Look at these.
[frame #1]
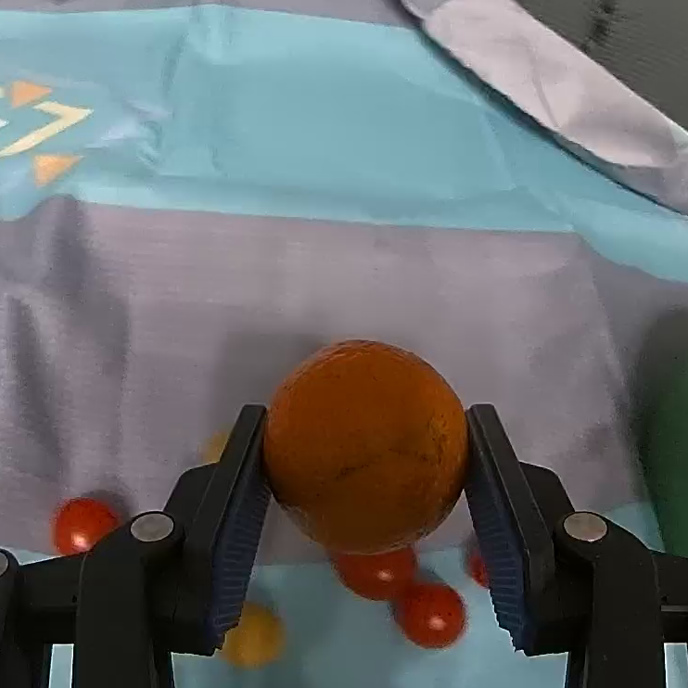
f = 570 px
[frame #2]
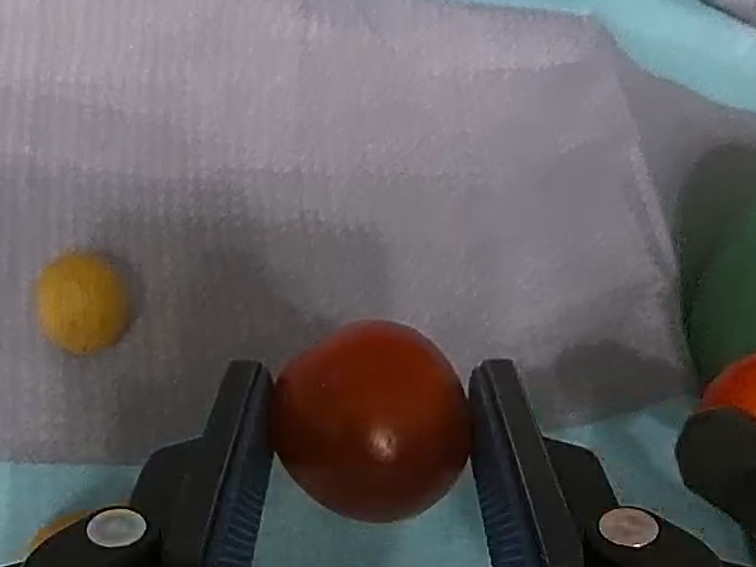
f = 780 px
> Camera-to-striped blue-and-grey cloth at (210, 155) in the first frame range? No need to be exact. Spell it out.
Three hundred thirty-one millimetres.
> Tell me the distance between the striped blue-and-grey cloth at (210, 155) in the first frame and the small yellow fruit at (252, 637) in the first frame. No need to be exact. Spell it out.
Two hundred sixty-three millimetres.
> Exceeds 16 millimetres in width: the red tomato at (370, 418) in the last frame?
Yep.
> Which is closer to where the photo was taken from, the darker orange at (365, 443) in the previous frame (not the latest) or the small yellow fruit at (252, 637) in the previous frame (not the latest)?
The darker orange.
